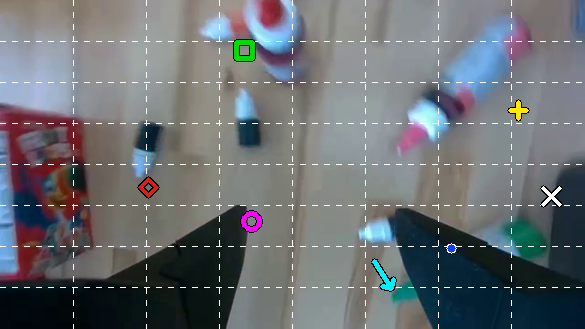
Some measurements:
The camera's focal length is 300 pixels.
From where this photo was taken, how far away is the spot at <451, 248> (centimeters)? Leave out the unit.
7.4

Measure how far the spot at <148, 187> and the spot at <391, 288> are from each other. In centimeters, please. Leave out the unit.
23.5

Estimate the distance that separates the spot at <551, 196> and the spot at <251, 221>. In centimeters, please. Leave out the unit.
25.5

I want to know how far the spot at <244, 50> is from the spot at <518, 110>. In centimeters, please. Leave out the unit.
23.5

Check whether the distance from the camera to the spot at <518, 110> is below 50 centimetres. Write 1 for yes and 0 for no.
1

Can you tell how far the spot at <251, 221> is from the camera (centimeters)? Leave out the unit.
26.3

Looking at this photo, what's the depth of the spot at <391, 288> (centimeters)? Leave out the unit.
26.0

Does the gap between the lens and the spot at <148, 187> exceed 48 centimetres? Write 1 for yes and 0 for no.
0

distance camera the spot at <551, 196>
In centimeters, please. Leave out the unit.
24.4

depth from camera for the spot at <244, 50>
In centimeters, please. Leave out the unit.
25.4

